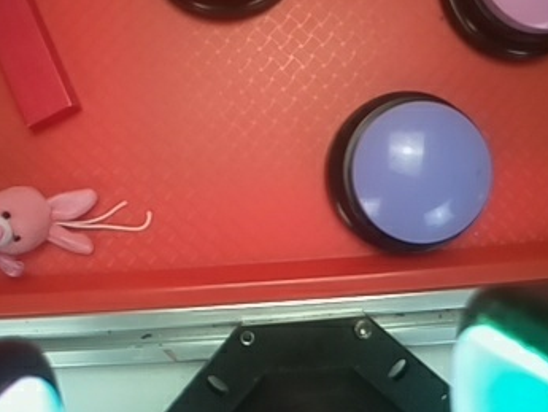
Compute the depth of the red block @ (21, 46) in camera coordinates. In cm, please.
27.3 cm from the camera.

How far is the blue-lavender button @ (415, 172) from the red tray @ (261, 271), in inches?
Estimated: 3.8 in.

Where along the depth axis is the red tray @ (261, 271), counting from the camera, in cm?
I'd estimate 28.3 cm.

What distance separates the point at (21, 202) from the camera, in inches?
I'd say 10.3 in.

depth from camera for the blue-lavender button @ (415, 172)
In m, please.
It's roughly 0.255 m from the lens.

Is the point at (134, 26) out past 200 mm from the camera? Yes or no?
Yes.

